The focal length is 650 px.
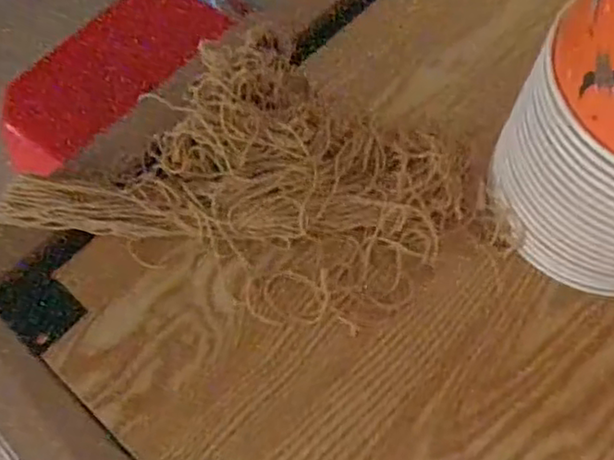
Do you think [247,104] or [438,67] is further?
[438,67]

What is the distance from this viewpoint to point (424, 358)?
0.43 meters

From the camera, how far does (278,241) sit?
0.45 metres

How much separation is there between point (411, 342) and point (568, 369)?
0.10 metres

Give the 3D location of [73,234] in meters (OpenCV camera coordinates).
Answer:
(-0.163, 0.003, 0.454)

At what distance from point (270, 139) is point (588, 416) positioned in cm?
28.0

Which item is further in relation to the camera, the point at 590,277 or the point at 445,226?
the point at 445,226

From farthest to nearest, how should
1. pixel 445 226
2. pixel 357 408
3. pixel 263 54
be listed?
1. pixel 263 54
2. pixel 445 226
3. pixel 357 408

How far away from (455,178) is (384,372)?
148 millimetres

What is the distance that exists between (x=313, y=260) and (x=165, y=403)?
0.14 m

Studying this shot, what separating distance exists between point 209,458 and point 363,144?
0.797 ft

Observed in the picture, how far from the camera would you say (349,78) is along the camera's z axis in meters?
0.52

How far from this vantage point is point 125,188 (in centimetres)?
46.4

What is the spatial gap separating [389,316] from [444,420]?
0.07 m

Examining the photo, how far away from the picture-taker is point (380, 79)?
52.8 cm

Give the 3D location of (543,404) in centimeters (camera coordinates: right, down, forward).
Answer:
(15.1, 11.2, 42.0)

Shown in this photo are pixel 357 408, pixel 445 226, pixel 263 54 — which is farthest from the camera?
pixel 263 54

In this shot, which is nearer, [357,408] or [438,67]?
[357,408]

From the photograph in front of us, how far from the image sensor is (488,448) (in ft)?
1.34

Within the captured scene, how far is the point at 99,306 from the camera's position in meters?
0.44

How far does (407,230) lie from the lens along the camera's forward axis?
459mm

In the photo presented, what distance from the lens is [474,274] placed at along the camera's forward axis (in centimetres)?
45.5

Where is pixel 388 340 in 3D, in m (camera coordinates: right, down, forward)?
(0.054, 0.074, 0.436)
